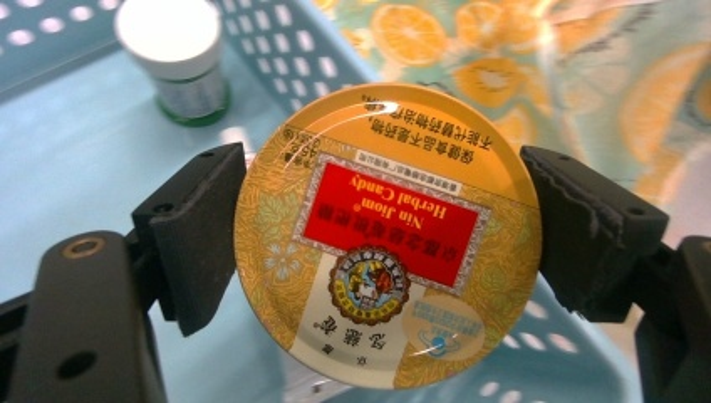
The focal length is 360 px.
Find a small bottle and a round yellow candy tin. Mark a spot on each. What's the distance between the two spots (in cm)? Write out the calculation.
Small bottle: at (168, 29), depth ≈ 15.1 cm
Round yellow candy tin: at (388, 215), depth ≈ 7.4 cm
Gap across the image ≈ 11.3 cm
Depth gap = 15.1 - 7.4 = 7.7 cm
Distance = √(gap across the image² + depth gap²) = √(11.3² + 7.7²) = 13.7 cm
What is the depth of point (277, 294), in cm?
7.5
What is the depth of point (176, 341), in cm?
16.6
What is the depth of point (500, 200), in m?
0.075
